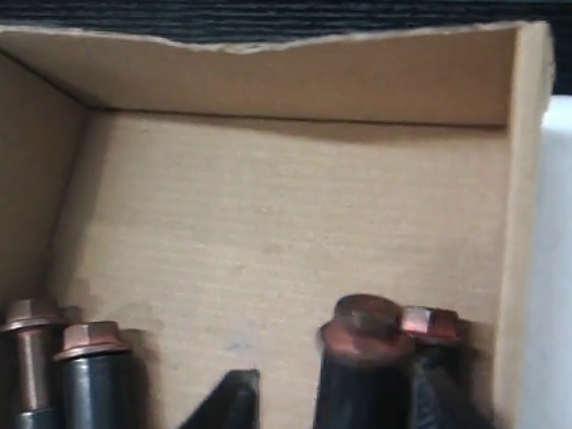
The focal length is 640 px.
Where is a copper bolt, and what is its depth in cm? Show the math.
Pixel: (33, 319)
Opposite edges: (19, 395), (36, 300)
Span in the image = √((36 − 19)² + (395 − 300)²) = 97 px
Actual span ≈ 2.6 cm
Distance from the camera = focal length × actual span ÷ span in the image = 640 × 2.6 ÷ 97 = 17.2 cm
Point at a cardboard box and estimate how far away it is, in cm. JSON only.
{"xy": [195, 195], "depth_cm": 19.5}
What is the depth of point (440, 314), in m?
0.15
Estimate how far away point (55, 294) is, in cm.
19.7
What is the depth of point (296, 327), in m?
0.18
